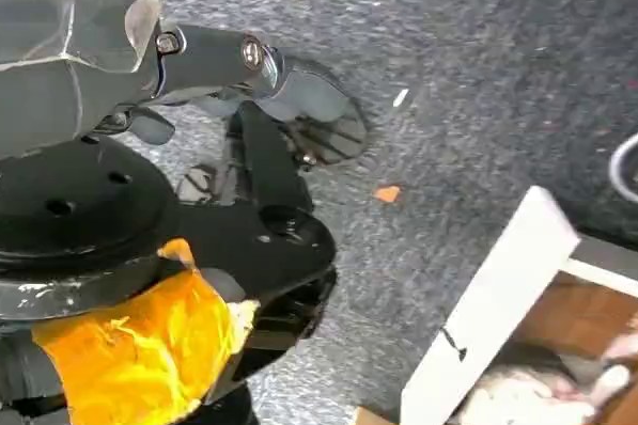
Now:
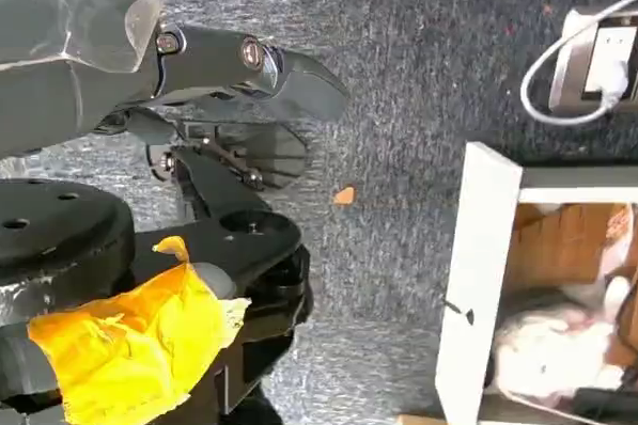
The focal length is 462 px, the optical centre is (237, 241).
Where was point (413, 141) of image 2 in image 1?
[478, 164]
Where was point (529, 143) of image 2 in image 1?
[597, 208]
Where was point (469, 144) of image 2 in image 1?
[534, 188]
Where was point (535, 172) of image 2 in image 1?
[590, 243]
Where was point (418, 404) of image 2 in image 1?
[379, 404]
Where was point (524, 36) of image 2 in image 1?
out of view
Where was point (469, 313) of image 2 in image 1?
[463, 350]
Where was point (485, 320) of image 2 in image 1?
[476, 364]
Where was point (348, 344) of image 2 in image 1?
[336, 330]
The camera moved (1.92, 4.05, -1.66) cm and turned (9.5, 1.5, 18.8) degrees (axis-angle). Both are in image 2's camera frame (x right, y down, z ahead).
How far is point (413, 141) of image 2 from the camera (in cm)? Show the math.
In image 1: (478, 164)
Lens distortion: small
Without the rotation = (478, 164) rotated by (-9.5, -1.5, -18.8) degrees = (433, 172)
Shift in y = 172 - 141 = 31 px
Pixels from centre = 172 - 241 = -69 px
Depth = (focal length × move down - pixels from centre × move ahead) / shift = (462 × 4.05 - (-69) × (-1.66)) / 31 = (1871.1 - 114.54) / 31 = 1756.56 / 31 = 56.7 cm
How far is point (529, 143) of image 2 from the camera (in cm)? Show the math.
In image 1: (597, 208)
Lens distortion: small
Without the rotation = (597, 208) rotated by (-9.5, -1.5, -18.8) degrees = (555, 175)
Shift in y = 175 - 143 = 32 px
Pixels from centre = 175 - 241 = -66 px
Depth = (focal length × move down - pixels from centre × move ahead) / shift = (462 × 4.05 - (-66) × (-1.66)) / 32 = (1871.1 - 109.56) / 32 = 1761.54 / 32 = 55.0 cm
